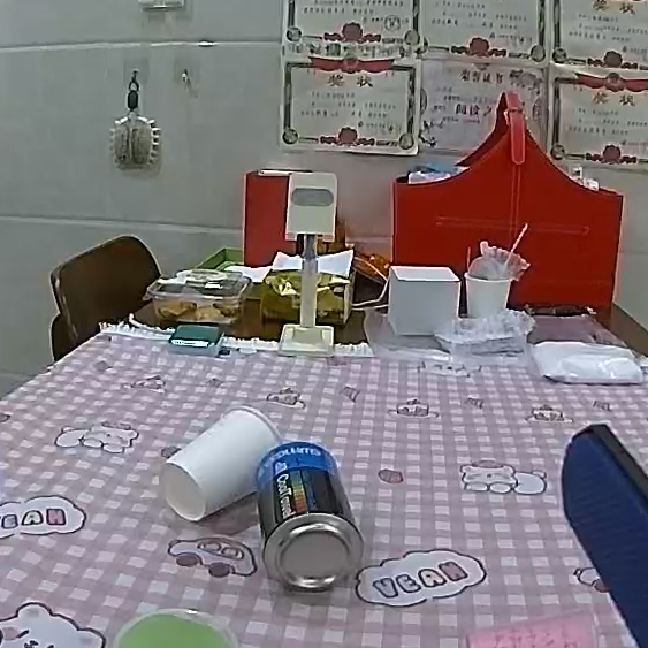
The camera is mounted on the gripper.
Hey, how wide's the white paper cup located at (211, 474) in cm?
5.9
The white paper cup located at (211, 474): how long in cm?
10.2
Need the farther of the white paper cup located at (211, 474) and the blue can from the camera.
white paper cup
